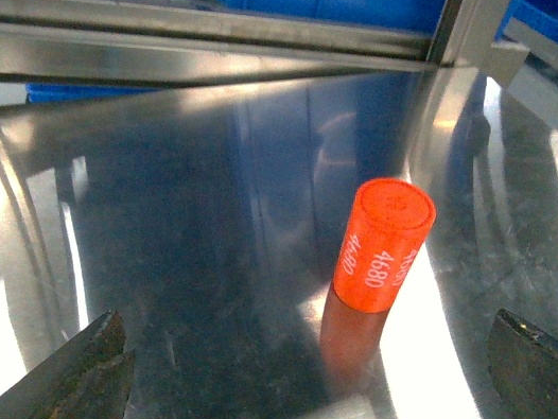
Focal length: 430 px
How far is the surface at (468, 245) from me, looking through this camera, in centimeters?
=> Approx. 34.8 centimeters
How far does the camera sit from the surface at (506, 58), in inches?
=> Approx. 26.9 inches
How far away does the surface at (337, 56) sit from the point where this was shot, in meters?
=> Approx. 0.577 meters
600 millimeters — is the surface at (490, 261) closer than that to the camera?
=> Yes
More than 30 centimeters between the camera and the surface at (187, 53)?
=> Yes
